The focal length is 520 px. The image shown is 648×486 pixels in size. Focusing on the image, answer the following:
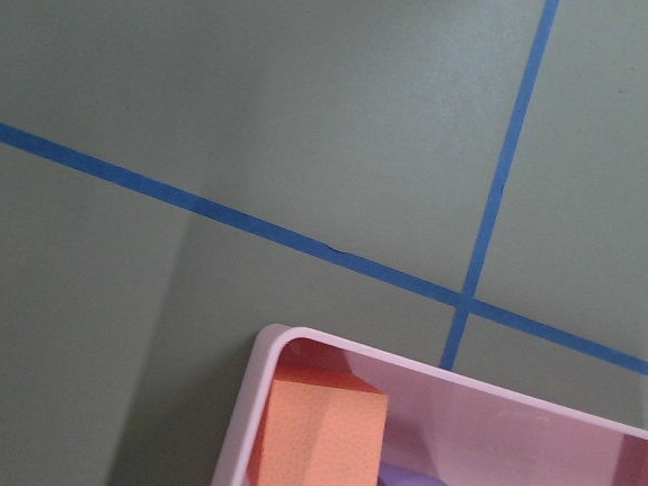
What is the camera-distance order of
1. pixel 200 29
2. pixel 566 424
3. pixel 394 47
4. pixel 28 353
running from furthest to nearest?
pixel 566 424, pixel 394 47, pixel 200 29, pixel 28 353

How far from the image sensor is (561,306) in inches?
14.64

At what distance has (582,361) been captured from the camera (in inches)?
14.77

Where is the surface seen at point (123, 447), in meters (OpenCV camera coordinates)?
(-0.115, 0.117, 0.297)

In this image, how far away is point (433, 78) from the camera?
13.78 inches

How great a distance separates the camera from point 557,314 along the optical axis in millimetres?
371

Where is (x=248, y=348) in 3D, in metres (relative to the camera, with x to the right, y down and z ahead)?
(-0.046, 0.064, 0.315)

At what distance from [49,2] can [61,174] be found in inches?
3.79

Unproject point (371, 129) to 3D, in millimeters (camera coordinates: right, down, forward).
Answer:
(31, -73, 339)

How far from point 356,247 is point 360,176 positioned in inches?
1.80

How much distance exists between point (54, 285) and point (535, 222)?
0.311 metres

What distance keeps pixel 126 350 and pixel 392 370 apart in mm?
164

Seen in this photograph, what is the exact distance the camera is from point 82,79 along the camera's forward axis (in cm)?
29.7

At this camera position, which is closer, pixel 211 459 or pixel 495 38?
pixel 211 459

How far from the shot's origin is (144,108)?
1.000 feet

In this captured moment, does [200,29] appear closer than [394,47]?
Yes

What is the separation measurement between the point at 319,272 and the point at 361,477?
0.404 ft

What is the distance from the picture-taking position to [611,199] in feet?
1.257

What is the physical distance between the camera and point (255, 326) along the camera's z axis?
317mm

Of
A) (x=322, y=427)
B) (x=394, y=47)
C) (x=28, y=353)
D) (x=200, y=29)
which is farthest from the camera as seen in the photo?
(x=394, y=47)

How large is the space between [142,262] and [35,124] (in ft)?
0.313

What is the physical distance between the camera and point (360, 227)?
1.104ft

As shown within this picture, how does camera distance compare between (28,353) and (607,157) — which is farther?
(607,157)
